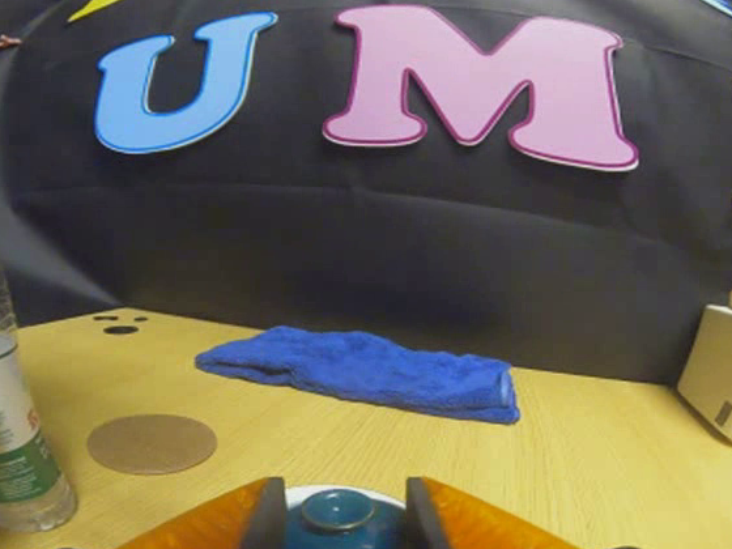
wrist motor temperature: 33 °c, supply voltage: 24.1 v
If you measured straight from the folded blue towel at (364, 373) to the spot at (454, 157) with a ruler, what would you get? Measure in m.
=> 0.299
Between the wooden table at (618, 467) and the round brown coaster at (152, 443), what's the distance? Measure in m.
=> 0.373
Straight-line distance, the spot at (341, 545) to the spot at (331, 524)? Measure in m.
=> 0.009
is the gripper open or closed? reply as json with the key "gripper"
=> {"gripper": "open"}
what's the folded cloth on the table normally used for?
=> wiping or drying things
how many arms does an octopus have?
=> an octopus has eight arms.
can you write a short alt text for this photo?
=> a robot gripper over a wooden table with a blue cloth, a clear bottle and a brown disc, in front of a black backdrop with big letters.
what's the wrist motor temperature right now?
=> 33 °c
